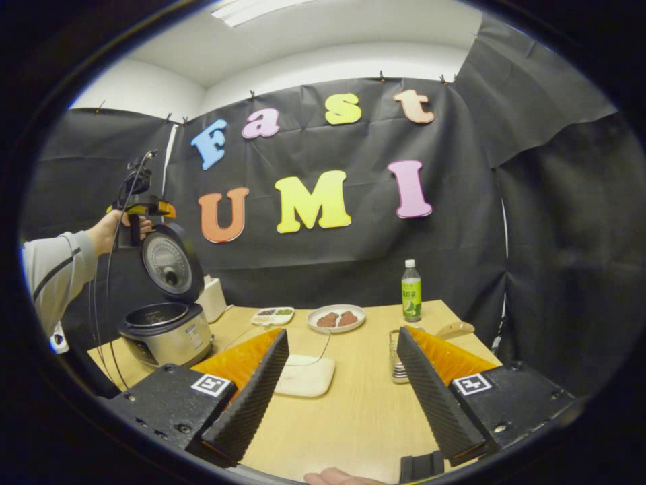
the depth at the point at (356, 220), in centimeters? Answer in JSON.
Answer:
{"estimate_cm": 95.0}
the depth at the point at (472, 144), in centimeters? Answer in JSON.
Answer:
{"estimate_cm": 79.4}
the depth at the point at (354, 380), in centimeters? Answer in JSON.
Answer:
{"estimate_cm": 35.1}
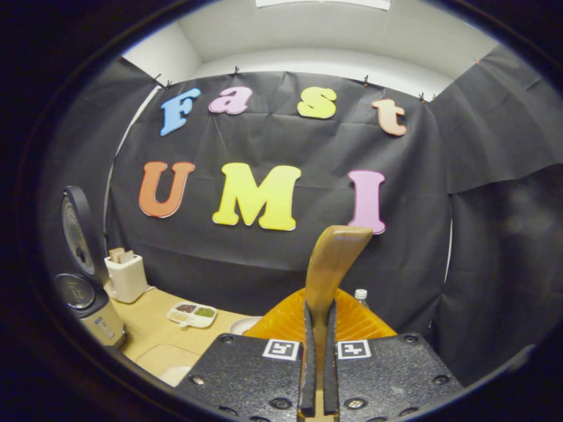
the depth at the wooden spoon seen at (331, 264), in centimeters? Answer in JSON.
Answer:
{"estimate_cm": 9.6}
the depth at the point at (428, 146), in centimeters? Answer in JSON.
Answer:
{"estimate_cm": 71.1}
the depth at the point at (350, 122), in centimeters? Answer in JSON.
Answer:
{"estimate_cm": 80.7}
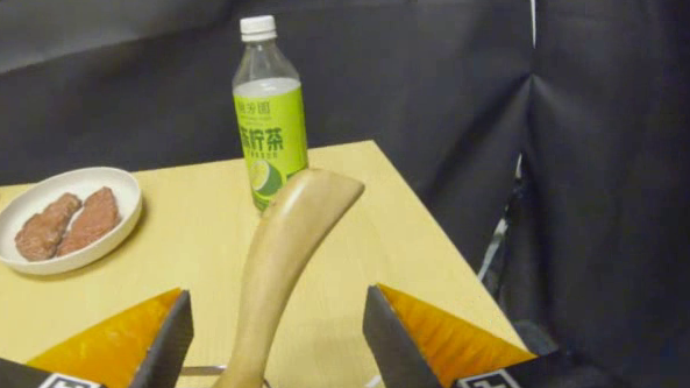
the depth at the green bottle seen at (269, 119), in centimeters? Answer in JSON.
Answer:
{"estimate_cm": 30.1}
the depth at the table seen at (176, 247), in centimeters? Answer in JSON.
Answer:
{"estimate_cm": 32.9}
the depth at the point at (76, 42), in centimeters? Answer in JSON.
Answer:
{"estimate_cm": 43.8}
